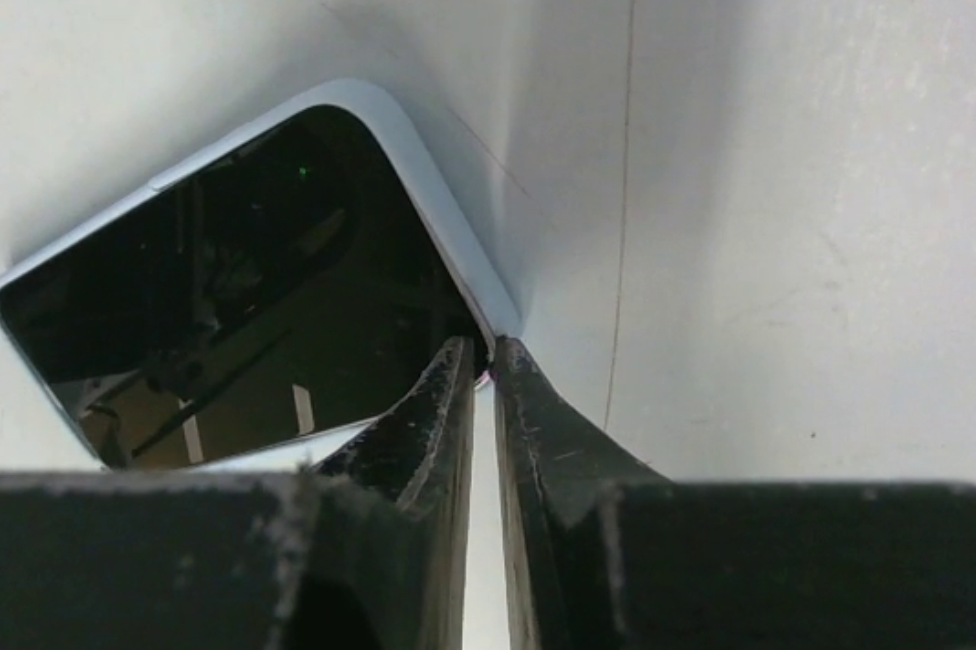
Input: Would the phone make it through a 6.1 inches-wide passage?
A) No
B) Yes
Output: B)
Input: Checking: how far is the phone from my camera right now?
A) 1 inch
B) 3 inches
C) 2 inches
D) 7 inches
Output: D)
